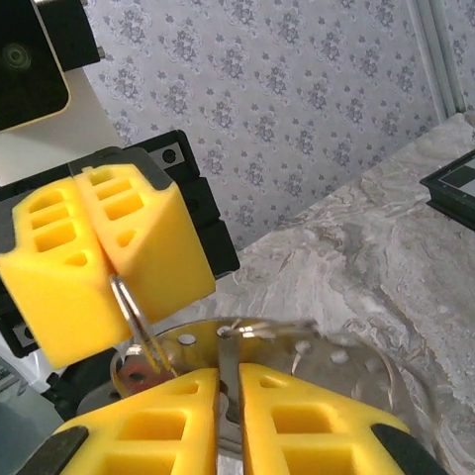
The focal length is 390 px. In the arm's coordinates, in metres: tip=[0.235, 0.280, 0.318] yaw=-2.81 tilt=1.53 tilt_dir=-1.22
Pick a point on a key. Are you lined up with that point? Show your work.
Key: pixel (228, 348)
Spot straight below the gripper: (229, 384)
Error right in the image: about 0.003 m
Error up in the image: about 0.008 m
Image right, in the arm's axes = (cos(yaw), sin(yaw)) = (cos(-2.81), sin(-2.81)) = (-0.946, -0.326)
Image up, in the arm's axes = (-sin(yaw), cos(yaw)) = (0.326, -0.946)
Move = error right * image right + error up * image up = 0.003 * (-0.946, -0.326) + 0.008 * (0.326, -0.946) = (0.000, -0.009) m
Goal = tip + move = (0.235, 0.280) + (0.000, -0.009) = (0.235, 0.271) m
Distance to move = sqrt(0.000^2 + (-0.009)^2) = 0.009 m
Lined up (within 0.02 m)? 0.009 < 0.02, so yes
